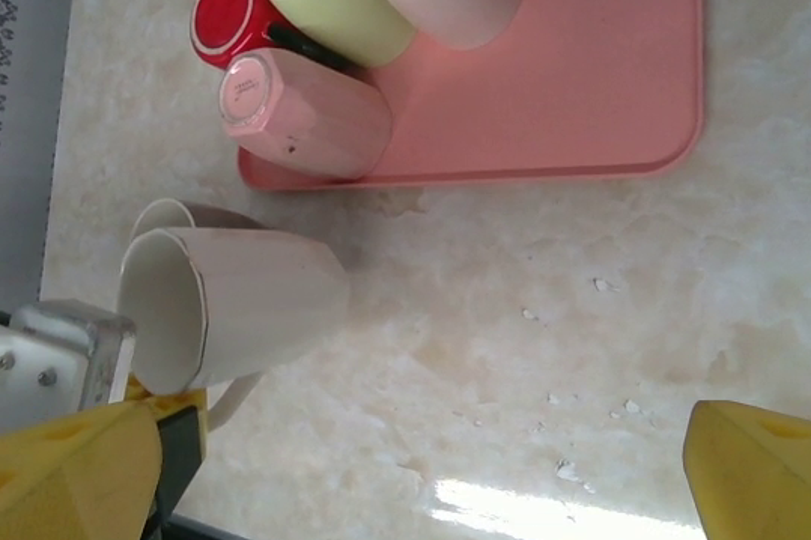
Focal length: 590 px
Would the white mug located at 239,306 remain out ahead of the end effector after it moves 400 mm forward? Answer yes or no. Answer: no
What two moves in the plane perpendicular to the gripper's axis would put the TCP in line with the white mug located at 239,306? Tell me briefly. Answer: Go 88 mm to the left and 99 mm down.
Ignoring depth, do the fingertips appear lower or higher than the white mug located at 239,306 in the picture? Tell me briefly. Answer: In the picture, the fingertips appear lower than the white mug located at 239,306.
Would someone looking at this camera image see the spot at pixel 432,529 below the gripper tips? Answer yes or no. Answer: Yes.
